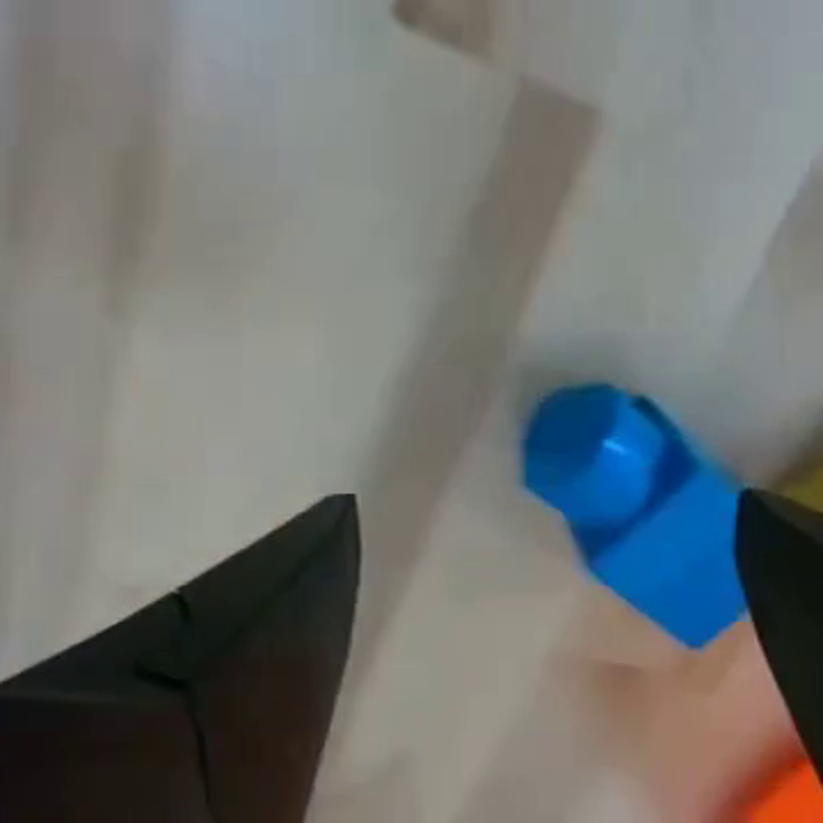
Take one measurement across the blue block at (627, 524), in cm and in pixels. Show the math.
True size ≈ 3.1 cm
Edge pixels: (589, 566), (697, 451)
Size in pixels = √((697 - 589)² + (566 - 451)²) = 158 px
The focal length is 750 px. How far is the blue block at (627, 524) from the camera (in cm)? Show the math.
Distance from the camera = focal length · true size / size in pixels = 750 · 3.1 / 158 = 14.7 cm
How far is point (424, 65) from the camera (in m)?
0.132
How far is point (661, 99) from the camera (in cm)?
14.1
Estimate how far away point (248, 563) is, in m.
0.081
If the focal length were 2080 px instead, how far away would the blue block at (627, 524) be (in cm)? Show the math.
Distance from the camera = focal length · true size / size in pixels = 2080 · 3.1 / 158 = 40.8 cm
